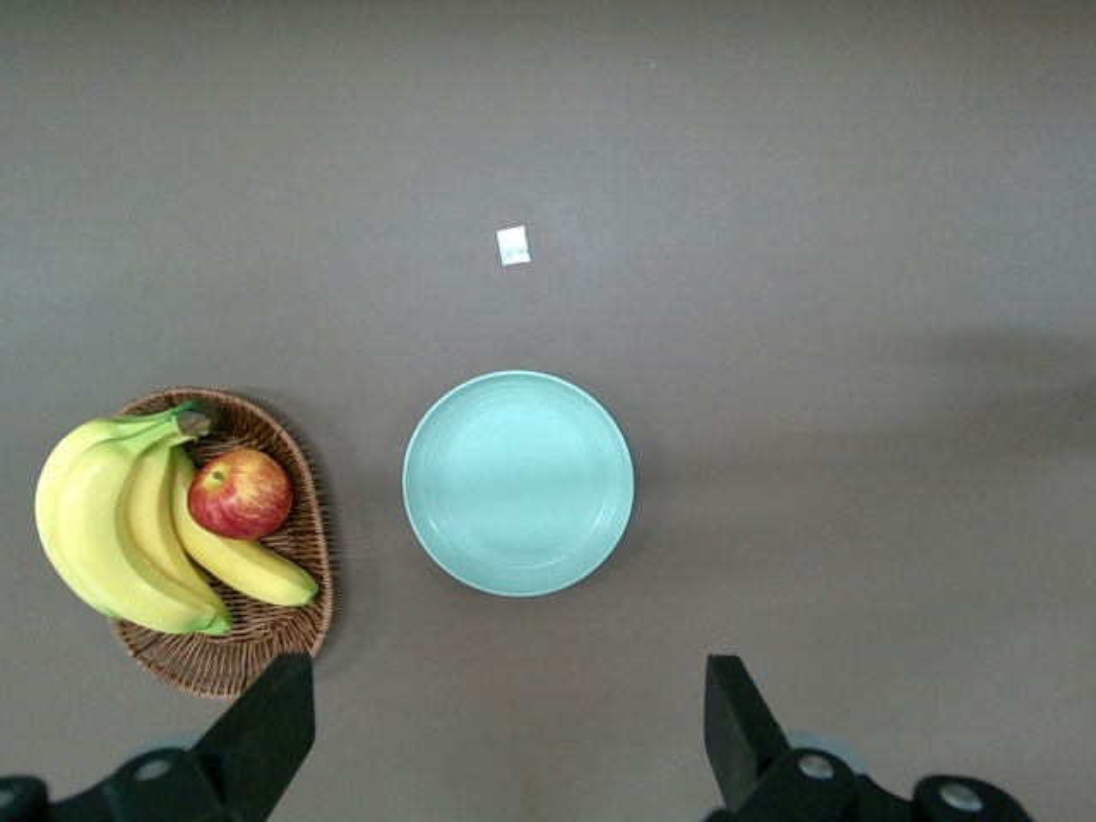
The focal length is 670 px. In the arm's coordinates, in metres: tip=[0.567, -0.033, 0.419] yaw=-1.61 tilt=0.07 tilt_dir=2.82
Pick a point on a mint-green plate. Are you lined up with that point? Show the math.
Mint-green plate: at (519, 483)
Going straight down, the gripper lands at: (550, 415)
Offset right in the picture ≈ -0.029 m
Offset up in the picture ≈ -0.061 m
Picture right, in the arm's axes = (cos(yaw), sin(yaw)) = (cos(-1.61), sin(-1.61)) = (-0.039, -0.999)
Picture up, in the arm's axes = (-sin(yaw), cos(yaw)) = (0.999, -0.039)
Move = offset right × picture right + offset up × picture up = -0.029 × (-0.039, -0.999) + (-0.061) × (0.999, -0.039) = (-0.060, 0.031) m
Target = tip + move = (0.567, -0.033) + (-0.060, 0.031) = (0.507, -0.002) m
Distance to move = √((-0.060)² + 0.031²) = 0.068 m
Lined up (within 0.02 m)? 0.068 ≥ 0.02, so no
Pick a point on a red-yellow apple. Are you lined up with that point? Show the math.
Red-yellow apple: at (242, 492)
Going straight down, the gripper lands at: (550, 415)
Offset right in the picture ≈ -0.244 m
Offset up in the picture ≈ -0.047 m
Picture right, in the arm's axes = (cos(yaw), sin(yaw)) = (cos(-1.61), sin(-1.61)) = (-0.039, -0.999)
Picture up, in the arm's axes = (-sin(yaw), cos(yaw)) = (0.999, -0.039)
Move = offset right × picture right + offset up × picture up = -0.244 × (-0.039, -0.999) + (-0.047) × (0.999, -0.039) = (-0.037, 0.246) m
Target = tip + move = (0.567, -0.033) + (-0.037, 0.246) = (0.530, 0.213) m
Distance to move = √((-0.037)² + 0.246²) = 0.249 m
Lined up (within 0.02 m)? 0.249 ≥ 0.02, so no
